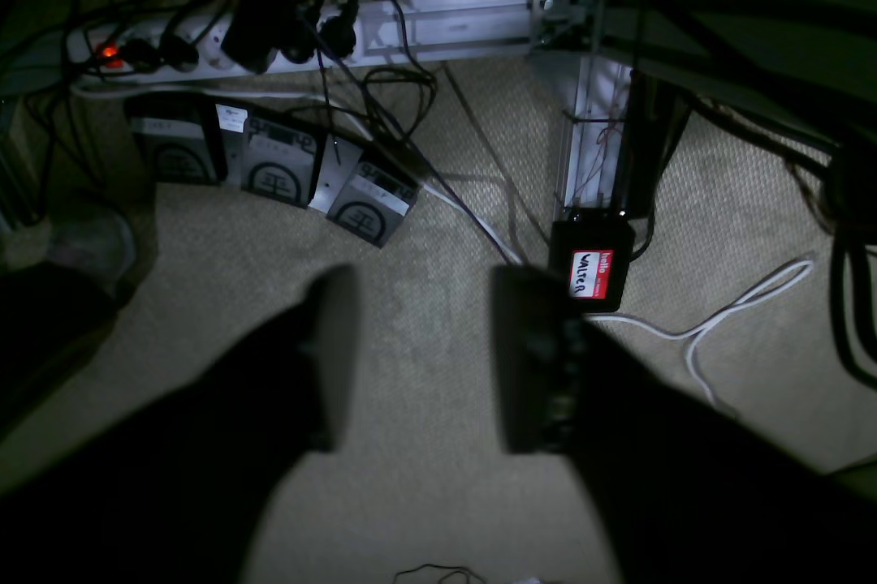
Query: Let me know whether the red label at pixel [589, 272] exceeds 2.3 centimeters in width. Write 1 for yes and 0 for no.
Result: 1
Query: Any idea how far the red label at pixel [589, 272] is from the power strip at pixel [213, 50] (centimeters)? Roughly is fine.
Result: 49 centimeters
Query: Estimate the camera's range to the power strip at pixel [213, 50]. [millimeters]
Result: 434 millimeters
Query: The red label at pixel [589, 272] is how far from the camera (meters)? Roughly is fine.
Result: 0.56 meters
